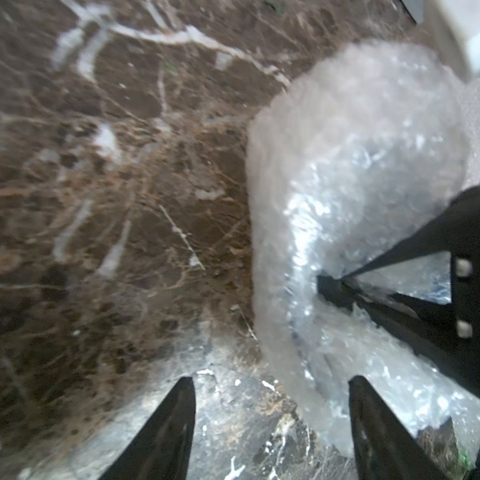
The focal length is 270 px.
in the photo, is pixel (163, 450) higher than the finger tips No.
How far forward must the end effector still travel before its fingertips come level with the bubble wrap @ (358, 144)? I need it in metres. 0.023 m.
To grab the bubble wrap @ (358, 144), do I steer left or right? The answer is right.
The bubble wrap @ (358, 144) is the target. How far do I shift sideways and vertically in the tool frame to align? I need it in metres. Move 0.027 m to the right and 0.075 m up.
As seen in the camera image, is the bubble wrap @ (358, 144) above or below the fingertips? The bubble wrap @ (358, 144) appears above the fingertips in the camera image.
